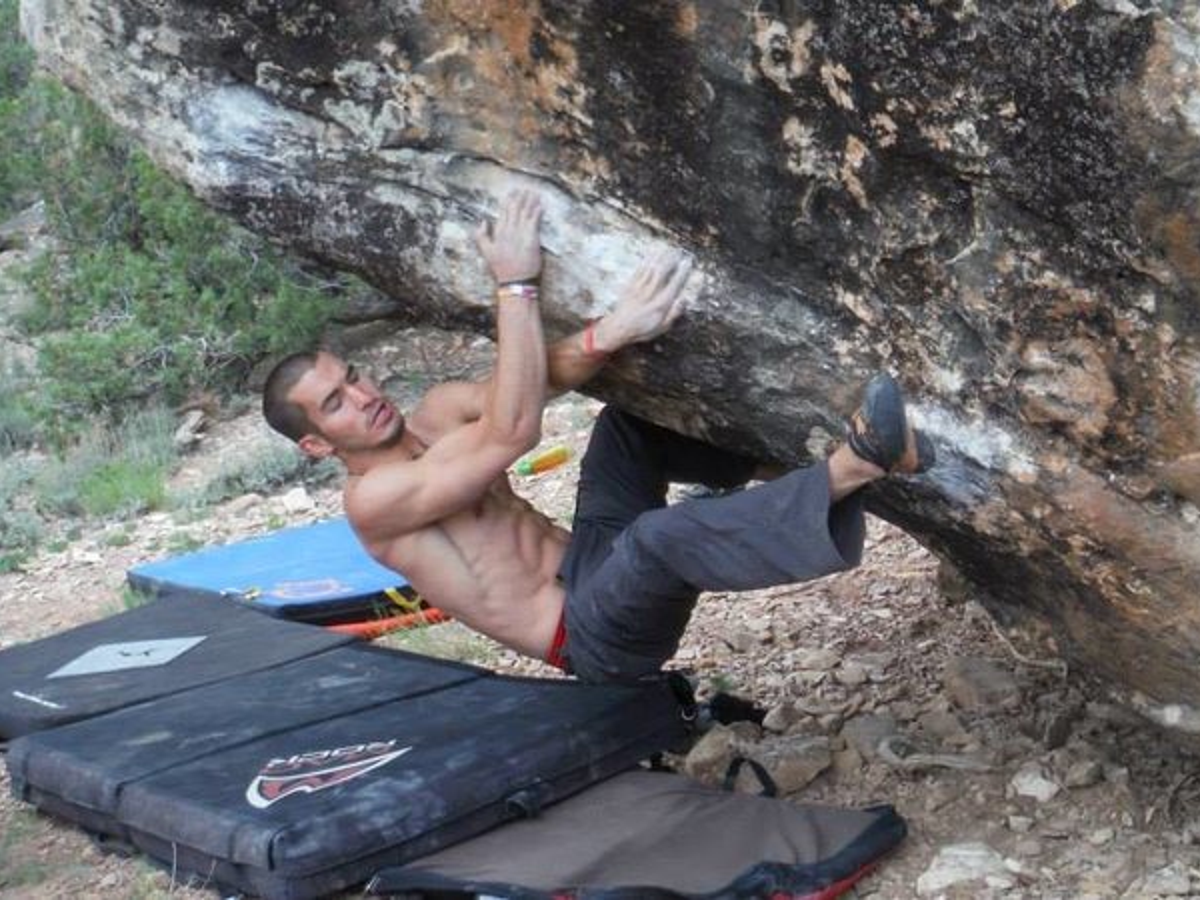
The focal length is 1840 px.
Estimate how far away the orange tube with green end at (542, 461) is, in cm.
710.9
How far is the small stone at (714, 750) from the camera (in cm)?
428.5
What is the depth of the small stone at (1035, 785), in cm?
396.3
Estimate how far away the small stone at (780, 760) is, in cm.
425.8
